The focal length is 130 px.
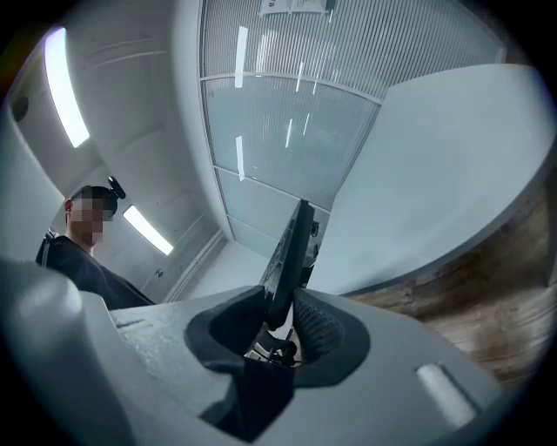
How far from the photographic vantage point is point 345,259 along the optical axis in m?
0.435

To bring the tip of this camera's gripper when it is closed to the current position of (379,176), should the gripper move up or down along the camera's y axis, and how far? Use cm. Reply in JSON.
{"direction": "up", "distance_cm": 22.4}

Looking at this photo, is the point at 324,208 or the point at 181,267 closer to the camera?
the point at 324,208

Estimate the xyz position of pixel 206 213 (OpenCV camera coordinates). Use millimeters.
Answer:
(-1834, -182, 3134)

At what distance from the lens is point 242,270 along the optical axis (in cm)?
320.1

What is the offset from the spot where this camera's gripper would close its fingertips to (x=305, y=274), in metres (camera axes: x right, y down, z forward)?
(0.335, 0.609, 1.429)

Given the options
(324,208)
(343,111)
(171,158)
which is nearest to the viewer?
(343,111)

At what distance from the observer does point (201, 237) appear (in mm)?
3398

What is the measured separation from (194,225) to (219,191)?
4.783 ft

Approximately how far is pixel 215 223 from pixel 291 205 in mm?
2456

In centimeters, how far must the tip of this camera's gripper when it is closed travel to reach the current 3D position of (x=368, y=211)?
46.0

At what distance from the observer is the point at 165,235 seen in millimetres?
2640

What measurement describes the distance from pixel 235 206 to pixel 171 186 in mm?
1640

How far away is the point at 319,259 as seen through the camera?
0.795m

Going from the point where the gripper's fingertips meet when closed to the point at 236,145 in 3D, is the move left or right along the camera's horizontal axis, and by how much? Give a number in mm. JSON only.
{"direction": "left", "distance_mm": 480}

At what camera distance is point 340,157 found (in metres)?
1.002

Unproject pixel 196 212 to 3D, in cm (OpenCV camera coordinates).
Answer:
(-227.5, -22.2, 331.2)

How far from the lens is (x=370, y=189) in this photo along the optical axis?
18.40 inches

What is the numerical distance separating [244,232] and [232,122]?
2.185m

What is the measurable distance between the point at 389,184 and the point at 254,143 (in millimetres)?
1310

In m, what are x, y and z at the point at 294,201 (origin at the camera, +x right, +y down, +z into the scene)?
(0.200, -0.238, 1.605)

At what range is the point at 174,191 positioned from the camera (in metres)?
2.483

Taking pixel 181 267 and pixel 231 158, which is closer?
pixel 231 158

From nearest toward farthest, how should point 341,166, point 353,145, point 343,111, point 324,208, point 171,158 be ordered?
point 343,111 < point 353,145 < point 341,166 < point 324,208 < point 171,158

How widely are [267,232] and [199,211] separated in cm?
214.0

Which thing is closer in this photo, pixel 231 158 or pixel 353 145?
pixel 353 145

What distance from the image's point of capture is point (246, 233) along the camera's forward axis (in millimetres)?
2858
